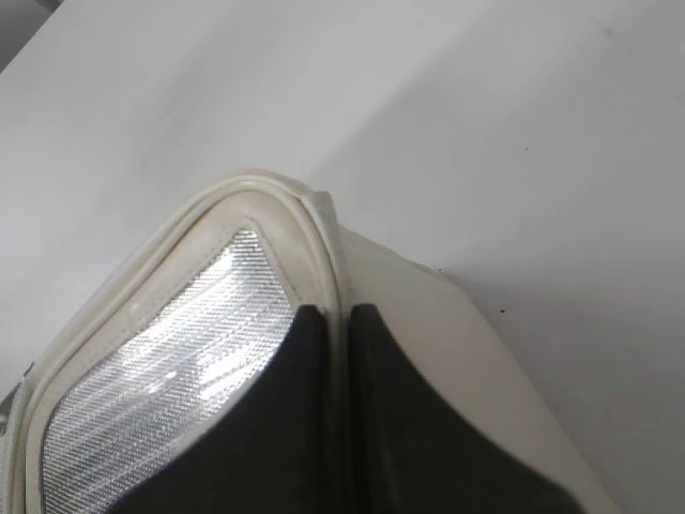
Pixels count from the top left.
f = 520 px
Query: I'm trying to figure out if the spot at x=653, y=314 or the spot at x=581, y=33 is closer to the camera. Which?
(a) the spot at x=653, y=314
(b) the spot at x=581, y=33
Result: (a) the spot at x=653, y=314
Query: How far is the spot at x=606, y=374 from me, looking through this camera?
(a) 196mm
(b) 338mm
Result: (a) 196mm
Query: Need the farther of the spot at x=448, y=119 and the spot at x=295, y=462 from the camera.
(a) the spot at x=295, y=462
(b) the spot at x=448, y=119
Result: (b) the spot at x=448, y=119
